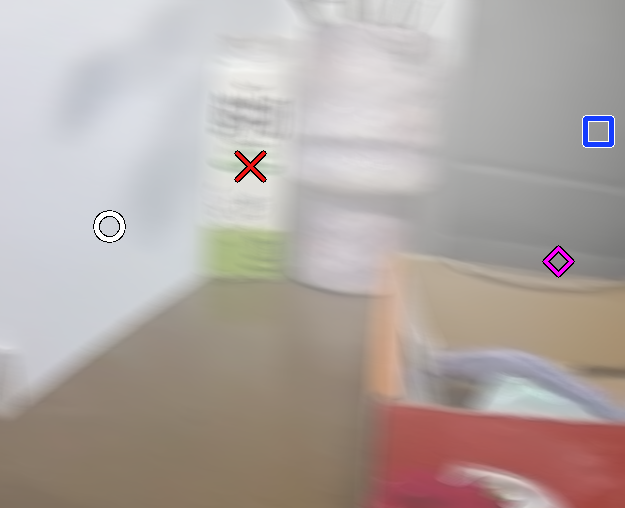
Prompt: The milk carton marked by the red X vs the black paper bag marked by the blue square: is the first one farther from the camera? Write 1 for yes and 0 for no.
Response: 1

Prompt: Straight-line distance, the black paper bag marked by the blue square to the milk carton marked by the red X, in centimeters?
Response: 31.9

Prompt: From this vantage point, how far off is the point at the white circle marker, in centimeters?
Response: 78.0

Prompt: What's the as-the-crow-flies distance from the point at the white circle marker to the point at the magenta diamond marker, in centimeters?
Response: 52.6

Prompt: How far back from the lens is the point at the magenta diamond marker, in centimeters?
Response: 54.4

